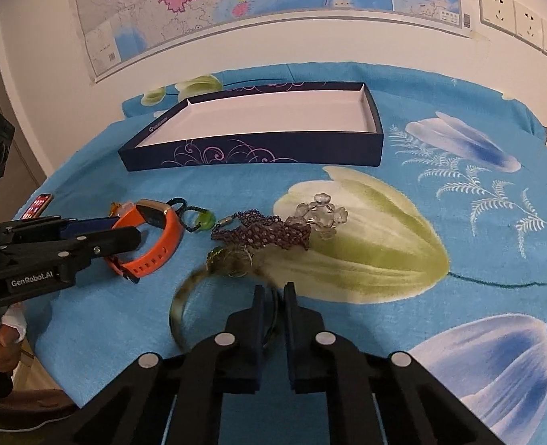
From where the picture was taken, point (373,104) is about 24 centimeters away.
In the comparison between point (112,87) and point (358,245), the closer to the camera is point (358,245).
Between point (367,262) and point (451,362), the one that lies farther from the camera is point (367,262).
The camera's distance to point (134,128) comes out to 41 centimeters.
Point (266,58) sits 40 centimeters from the camera.
The real-world distance between point (358,245) and point (134,128) is approximately 48 centimeters.
